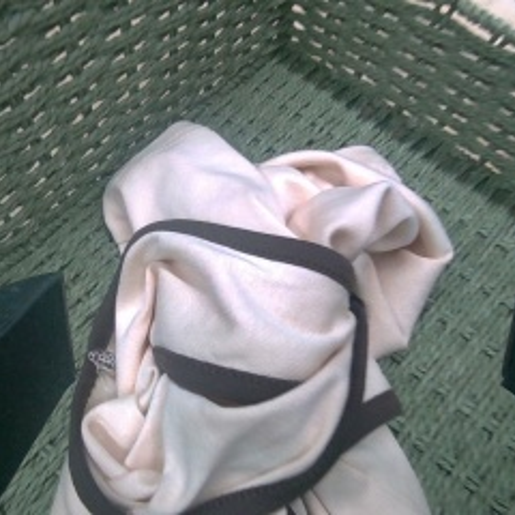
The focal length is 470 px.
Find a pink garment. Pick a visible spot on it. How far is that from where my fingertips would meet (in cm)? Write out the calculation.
Where the fingertips would meet: pixel (282, 284), depth ~ 11.2 cm
Pink garment: pixel (254, 331), depth ~ 13.0 cm
Forward = object depth - fingertip depth = 13.0 - 11.2 = 1.8 cm
Right of the fingertips ~ -0.7 cm
Down from the fingertips ~ 1.4 cm
Straight-line distance = sqrt(forward**2 + right**2 + down**2) = sqrt(1.8**2 + (-0.7)**2 + 1.4**2) = 2.4 cm
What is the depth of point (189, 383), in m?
0.133
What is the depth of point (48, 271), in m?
0.208
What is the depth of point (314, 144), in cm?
24.7
